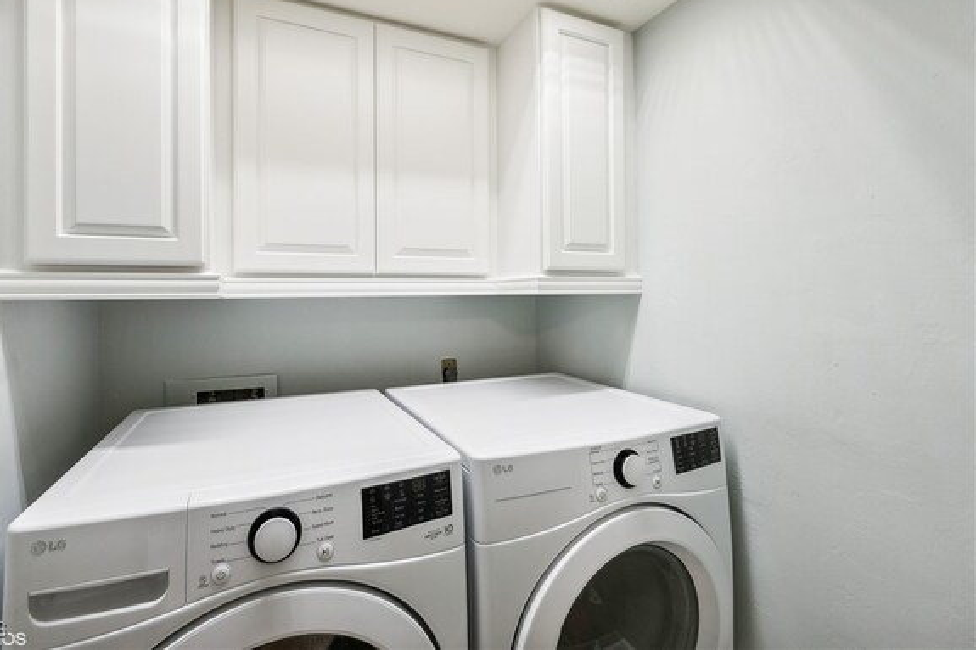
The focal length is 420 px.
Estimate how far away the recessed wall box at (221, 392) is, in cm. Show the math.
Edges: (163, 393), (278, 387)
True span ≈ 36.3 cm
Span in the image = √((278 - 163)² + (393 - 387)²) = 115 px
Depth = focal length · true span / span in the image = 420 · 36.3 / 115 = 132.6 cm
